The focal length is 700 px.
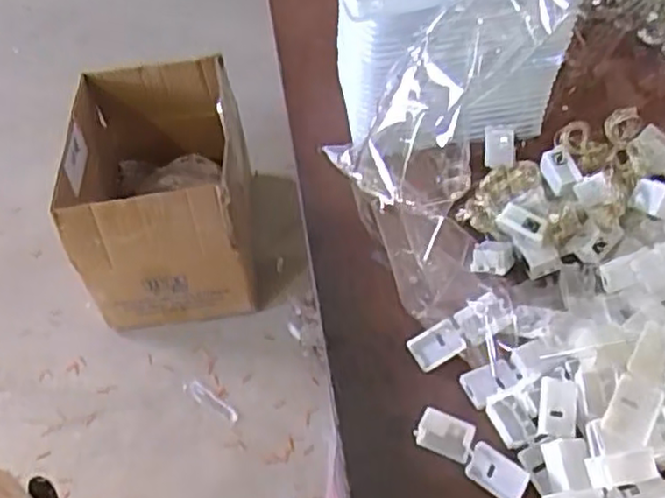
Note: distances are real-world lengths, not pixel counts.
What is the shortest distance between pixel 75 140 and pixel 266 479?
2.125ft

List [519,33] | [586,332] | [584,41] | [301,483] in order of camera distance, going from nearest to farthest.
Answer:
[586,332] → [519,33] → [584,41] → [301,483]

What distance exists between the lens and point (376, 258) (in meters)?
0.42

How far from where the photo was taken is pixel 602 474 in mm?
304

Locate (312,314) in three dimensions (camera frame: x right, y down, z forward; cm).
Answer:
(-3.5, 11.2, 120.1)

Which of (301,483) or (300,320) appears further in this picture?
(300,320)

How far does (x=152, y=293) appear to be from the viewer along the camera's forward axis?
1189mm

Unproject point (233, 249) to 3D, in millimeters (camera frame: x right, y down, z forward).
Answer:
(-159, -1, 1119)

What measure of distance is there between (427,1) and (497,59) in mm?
73

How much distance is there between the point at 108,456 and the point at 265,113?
838 mm

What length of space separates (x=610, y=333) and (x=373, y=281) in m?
0.13

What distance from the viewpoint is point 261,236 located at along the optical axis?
1343mm

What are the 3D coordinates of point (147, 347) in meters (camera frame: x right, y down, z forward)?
(-0.323, 0.172, 1.226)

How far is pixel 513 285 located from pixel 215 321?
0.92 m

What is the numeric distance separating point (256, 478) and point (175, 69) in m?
0.72

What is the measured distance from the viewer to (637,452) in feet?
0.99

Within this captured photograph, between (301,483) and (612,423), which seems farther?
(301,483)

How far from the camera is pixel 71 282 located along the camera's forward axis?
4.271 ft

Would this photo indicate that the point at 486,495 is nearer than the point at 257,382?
Yes

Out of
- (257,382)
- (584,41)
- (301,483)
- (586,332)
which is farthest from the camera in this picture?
(257,382)

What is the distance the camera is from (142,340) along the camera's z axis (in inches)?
48.72

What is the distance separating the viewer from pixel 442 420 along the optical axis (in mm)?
338

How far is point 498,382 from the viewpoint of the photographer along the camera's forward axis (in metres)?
0.36
